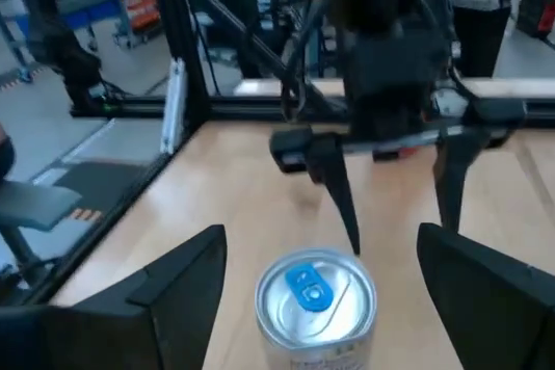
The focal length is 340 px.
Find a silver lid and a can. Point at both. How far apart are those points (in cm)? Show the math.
Silver lid: at (300, 328), depth ≈ 13.3 cm
Can: at (316, 299), depth ≈ 13.9 cm
Offset across the image ≈ 1.2 cm
Depth offset = 13.9 - 13.3 = 0.6 cm
Straight-line distance = √(offset across the image² + depth offset²) = √(1.2² + 0.6²) = 1.3 cm
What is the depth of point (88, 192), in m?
1.851
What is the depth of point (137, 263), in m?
0.337
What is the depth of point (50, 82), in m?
3.536
